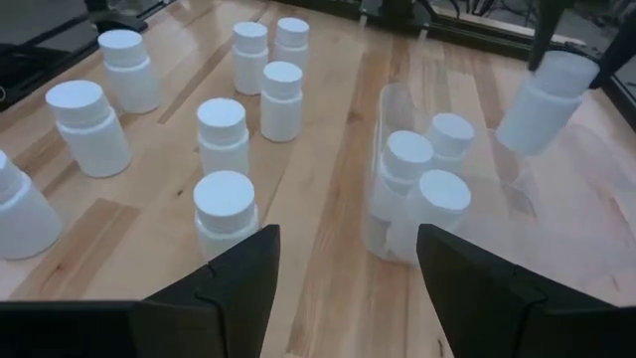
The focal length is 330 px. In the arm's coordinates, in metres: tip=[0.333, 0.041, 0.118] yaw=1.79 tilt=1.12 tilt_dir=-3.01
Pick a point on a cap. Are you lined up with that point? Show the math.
Cap: at (122, 46)
Going straight down, the gripper lands at: (297, 352)
Gap right in the picture ≈ -0.175 m
Gap up in the picture ≈ 0.220 m
Picture right, in the arm's axes = (cos(yaw), sin(yaw)) = (cos(1.79), sin(1.79)) = (-0.217, 0.976)
Picture up, in the arm's axes = (-sin(yaw), cos(yaw)) = (-0.976, -0.217)
Move = gap right · picture right + gap up · picture up = -0.175 · (-0.217, 0.976) + 0.220 · (-0.976, -0.217) = (-0.177, -0.219) m
Target = tip + move = (0.333, 0.041) + (-0.177, -0.219) = (0.156, -0.178) m
Length of the move = √((-0.177)² + (-0.219)²) = 0.282 m
Lined up (within 0.02 m)? 0.282 ≥ 0.02, so no
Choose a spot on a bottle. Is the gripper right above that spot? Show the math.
Bottle: at (86, 123)
Going straight down, the gripper lands at: (297, 352)
Gap right in the picture ≈ -0.168 m
Gap up in the picture ≈ 0.130 m
Picture right, in the arm's axes = (cos(yaw), sin(yaw)) = (cos(1.79), sin(1.79)) = (-0.217, 0.976)
Picture up, in the arm's axes = (-sin(yaw), cos(yaw)) = (-0.976, -0.217)
Move = gap right · picture right + gap up · picture up = -0.168 · (-0.217, 0.976) + 0.130 · (-0.976, -0.217) = (-0.090, -0.192) m
Target = tip + move = (0.333, 0.041) + (-0.090, -0.192) = (0.243, -0.151) m
Length of the move = √((-0.090)² + (-0.192)²) = 0.212 m
Lined up (within 0.02 m)? 0.212 ≥ 0.02, so no
